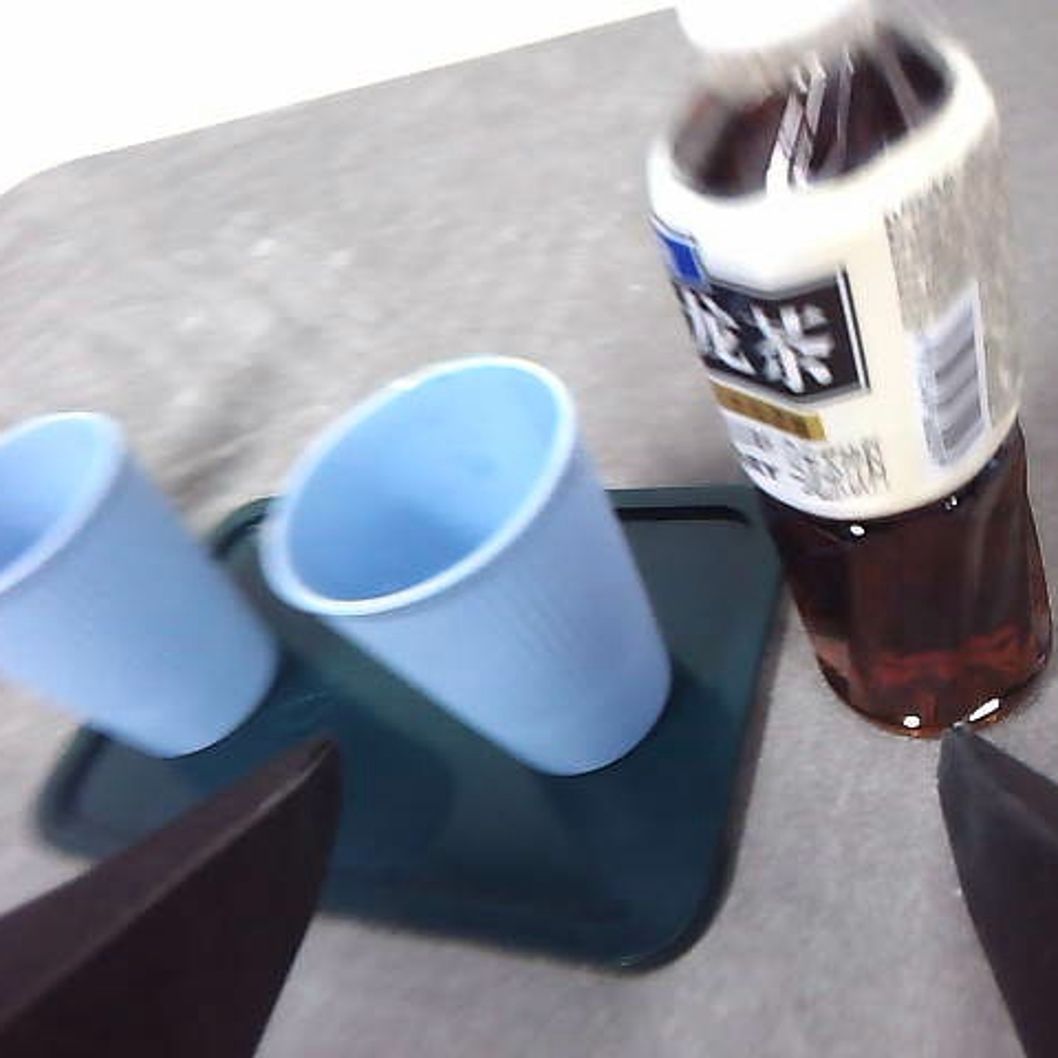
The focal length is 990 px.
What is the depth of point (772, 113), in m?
0.147
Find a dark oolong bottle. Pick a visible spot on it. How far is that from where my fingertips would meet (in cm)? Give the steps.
Where the fingertips would meet: at (647, 764), depth ≈ 12.3 cm
Dark oolong bottle: at (865, 422), depth ≈ 16.9 cm
Ahead = object depth − fingertip depth = 16.9 − 12.3 = 4.6 cm
Right of the fingertips ≈ 3.7 cm
Down from the fingertips ≈ -4.7 cm
Total distance = √(ahead² + right² + down²) = √(4.6² + 3.7² + (-4.7)²) = 7.5 cm
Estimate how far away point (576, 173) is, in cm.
53.6
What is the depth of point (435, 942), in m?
0.284
